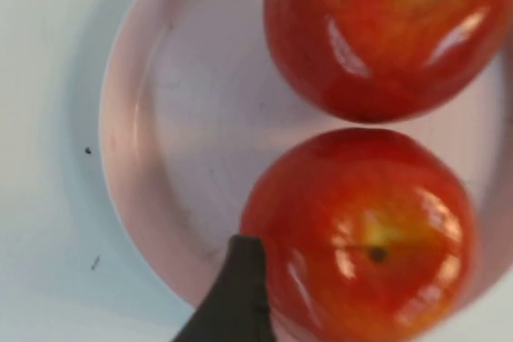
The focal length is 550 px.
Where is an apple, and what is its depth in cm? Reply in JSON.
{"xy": [384, 24], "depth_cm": 16.2}
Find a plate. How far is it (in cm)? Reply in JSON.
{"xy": [200, 109], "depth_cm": 24.2}
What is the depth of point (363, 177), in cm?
16.0
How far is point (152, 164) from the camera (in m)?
0.24
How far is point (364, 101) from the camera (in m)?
0.18
